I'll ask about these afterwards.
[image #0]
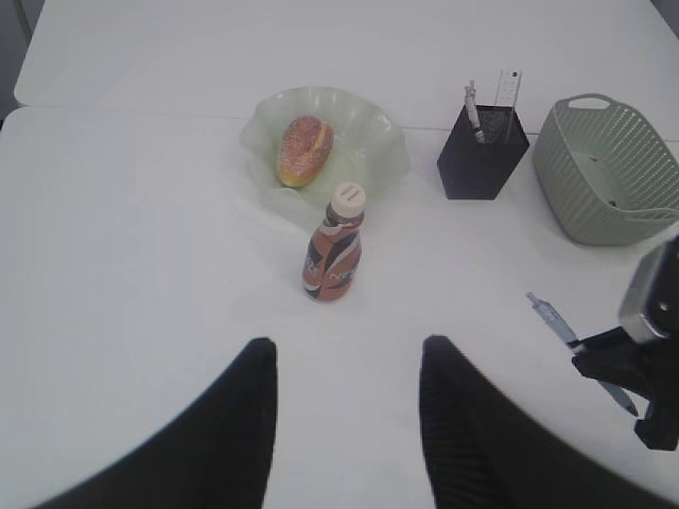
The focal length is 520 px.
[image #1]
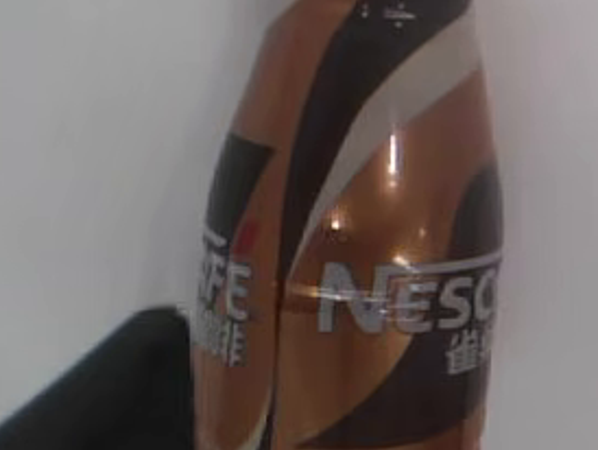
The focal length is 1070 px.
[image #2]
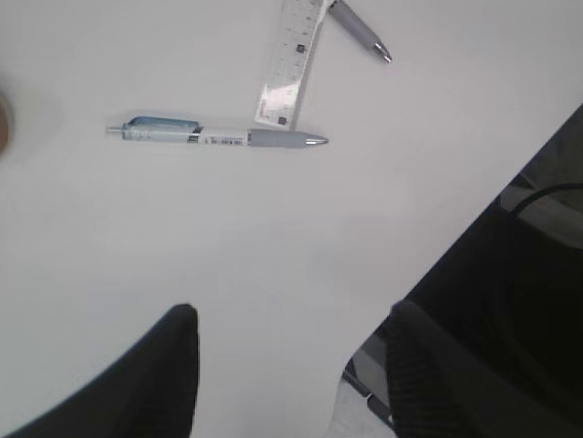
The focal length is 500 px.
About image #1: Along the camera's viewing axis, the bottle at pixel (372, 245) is 19 cm out.
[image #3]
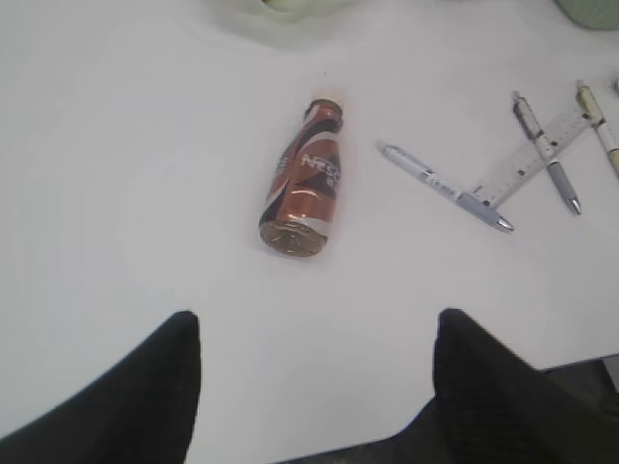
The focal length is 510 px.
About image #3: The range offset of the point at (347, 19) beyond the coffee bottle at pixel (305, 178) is 17 cm.
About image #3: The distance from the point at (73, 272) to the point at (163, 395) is 37 cm.
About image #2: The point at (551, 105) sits 37 cm from the camera.
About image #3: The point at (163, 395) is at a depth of 9 cm.
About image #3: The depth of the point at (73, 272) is 42 cm.
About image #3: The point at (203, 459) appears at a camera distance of 37 cm.
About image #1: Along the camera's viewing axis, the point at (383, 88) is 18 cm out.
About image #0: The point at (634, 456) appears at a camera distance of 55 cm.
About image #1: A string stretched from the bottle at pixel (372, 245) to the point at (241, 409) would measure 4 cm.
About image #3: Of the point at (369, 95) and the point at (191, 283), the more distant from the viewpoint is the point at (369, 95).
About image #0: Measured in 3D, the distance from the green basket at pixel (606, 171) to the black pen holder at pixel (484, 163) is 26 cm.
